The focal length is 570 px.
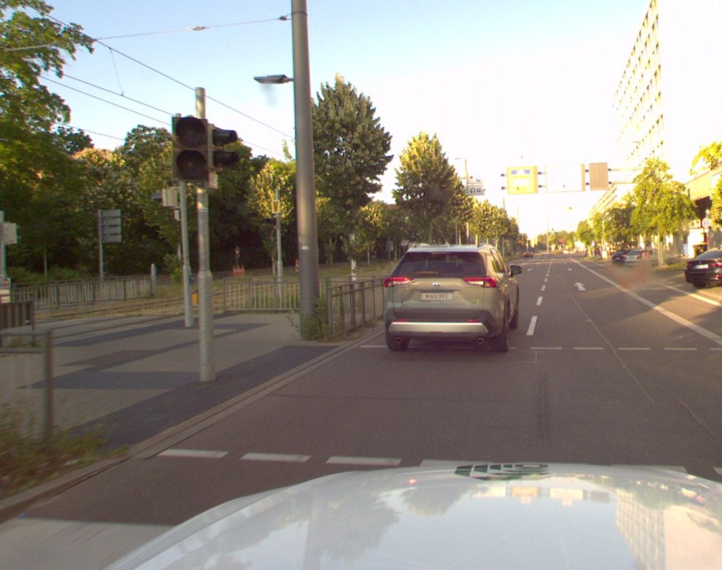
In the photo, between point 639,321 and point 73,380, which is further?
point 639,321

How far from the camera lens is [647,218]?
32.9 metres

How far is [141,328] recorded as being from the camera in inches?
595

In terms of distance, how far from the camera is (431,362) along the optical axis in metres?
8.35

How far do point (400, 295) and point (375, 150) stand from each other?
1041cm

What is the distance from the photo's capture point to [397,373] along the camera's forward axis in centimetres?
773

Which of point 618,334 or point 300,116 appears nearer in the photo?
point 618,334

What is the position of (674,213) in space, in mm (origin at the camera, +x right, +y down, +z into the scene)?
(20178, -4444, 33297)

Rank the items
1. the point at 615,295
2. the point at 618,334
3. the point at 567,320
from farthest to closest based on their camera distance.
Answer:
the point at 615,295 > the point at 567,320 > the point at 618,334

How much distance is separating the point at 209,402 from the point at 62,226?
3913cm

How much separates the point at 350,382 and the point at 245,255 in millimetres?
56132

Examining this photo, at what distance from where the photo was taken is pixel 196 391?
7.43 metres

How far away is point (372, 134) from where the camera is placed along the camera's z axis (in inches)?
699

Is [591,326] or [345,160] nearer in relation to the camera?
[591,326]

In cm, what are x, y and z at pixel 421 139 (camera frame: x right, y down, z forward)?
(311, -707, 2790)

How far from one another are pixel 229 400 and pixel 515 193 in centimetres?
3482

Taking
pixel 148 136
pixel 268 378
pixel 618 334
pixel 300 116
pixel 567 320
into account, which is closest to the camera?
pixel 268 378

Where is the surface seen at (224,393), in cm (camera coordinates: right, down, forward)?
(-146, 122, 726)

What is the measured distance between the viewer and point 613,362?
7.69 meters

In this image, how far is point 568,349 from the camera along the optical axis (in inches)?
347

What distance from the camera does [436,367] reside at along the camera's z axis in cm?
799

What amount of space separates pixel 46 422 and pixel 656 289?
20.7 m

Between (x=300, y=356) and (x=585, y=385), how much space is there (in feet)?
15.0
